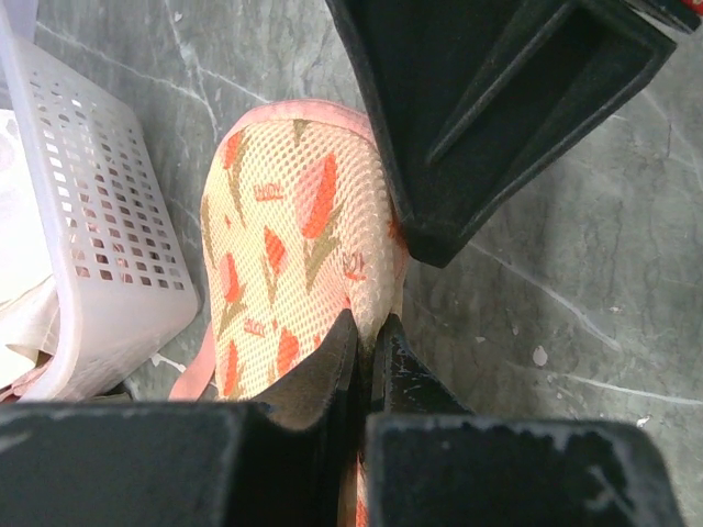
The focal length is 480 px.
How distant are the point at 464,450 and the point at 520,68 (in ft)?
0.288

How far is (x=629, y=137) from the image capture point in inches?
7.26

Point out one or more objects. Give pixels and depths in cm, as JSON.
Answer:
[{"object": "laundry bag", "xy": [281, 232], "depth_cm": 18.2}, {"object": "table", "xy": [644, 273], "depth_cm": 18.0}, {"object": "white basket", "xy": [116, 219], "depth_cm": 30.9}]

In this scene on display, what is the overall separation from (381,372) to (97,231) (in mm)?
246

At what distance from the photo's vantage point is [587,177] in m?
0.194

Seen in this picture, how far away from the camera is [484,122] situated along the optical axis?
4.31 inches

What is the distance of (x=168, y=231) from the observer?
351 mm

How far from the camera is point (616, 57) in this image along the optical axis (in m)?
0.092

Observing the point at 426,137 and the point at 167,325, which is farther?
the point at 167,325

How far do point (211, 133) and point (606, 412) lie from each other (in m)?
0.302

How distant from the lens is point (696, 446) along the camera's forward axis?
167 mm

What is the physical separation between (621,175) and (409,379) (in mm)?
151

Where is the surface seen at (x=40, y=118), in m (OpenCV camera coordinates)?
(-0.173, -0.081, 0.278)

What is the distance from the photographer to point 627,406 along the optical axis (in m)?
0.182

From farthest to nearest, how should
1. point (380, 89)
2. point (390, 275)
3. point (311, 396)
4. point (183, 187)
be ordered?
point (183, 187) → point (390, 275) → point (380, 89) → point (311, 396)

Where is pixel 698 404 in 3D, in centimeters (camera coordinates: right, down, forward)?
(13.2, 5.4, 16.7)

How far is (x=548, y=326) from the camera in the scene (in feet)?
0.663
